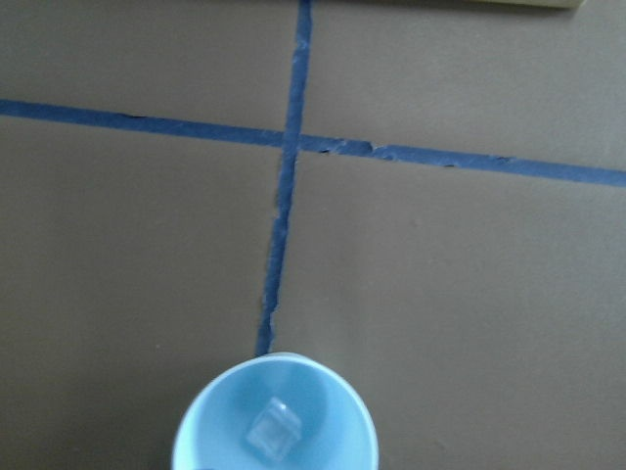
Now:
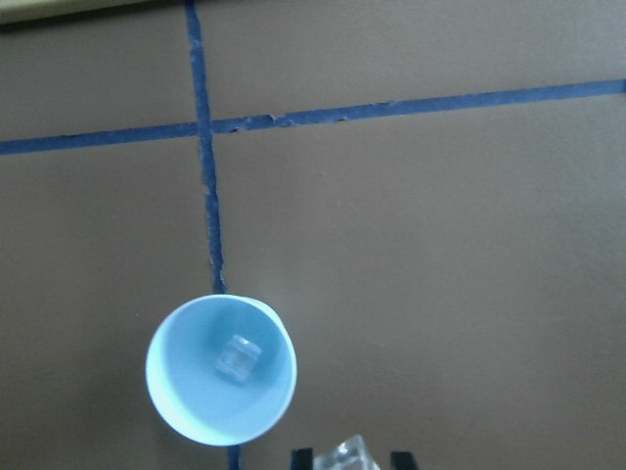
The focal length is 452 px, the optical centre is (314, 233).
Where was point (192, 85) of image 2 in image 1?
[286, 90]
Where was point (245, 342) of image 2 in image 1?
[284, 408]
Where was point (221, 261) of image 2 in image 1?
[275, 302]
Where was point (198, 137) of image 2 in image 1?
[281, 150]
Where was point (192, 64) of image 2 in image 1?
[292, 66]
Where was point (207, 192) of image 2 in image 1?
[278, 216]
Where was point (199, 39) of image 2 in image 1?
[307, 40]
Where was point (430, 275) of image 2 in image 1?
[525, 373]
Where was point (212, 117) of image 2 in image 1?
[303, 131]
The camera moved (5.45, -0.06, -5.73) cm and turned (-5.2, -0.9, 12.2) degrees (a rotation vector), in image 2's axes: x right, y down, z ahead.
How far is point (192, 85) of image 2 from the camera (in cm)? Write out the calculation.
In image 1: (286, 90)
Lens distortion: small
Without the rotation = (286, 90) rotated by (5.2, 0.9, -12.2) degrees = (257, 53)
Parallax in x = 257 - 192 = 65 px
Pixels from centre = 257 - 314 = -57 px
Depth = (focal length · move right - pixels from centre · move ahead) / parallax = (452 · 5.45 - (-57) · (-5.73)) / 65 = (2463.4 - 326.61) / 65 = 2136.79 / 65 = 32.9 cm
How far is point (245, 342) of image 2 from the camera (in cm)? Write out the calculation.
In image 1: (284, 408)
Lens distortion: small
Without the rotation = (284, 408) rotated by (5.2, 0.9, -12.2) degrees = (324, 364)
Parallax in x = 324 - 245 = 79 px
Pixels from centre = 324 - 314 = 10 px
Depth = (focal length · move right - pixels from centre · move ahead) / parallax = (452 · 5.45 - 10 · (-5.73)) / 79 = (2463.4 - (-57.3)) / 79 = 2520.7 / 79 = 31.9 cm
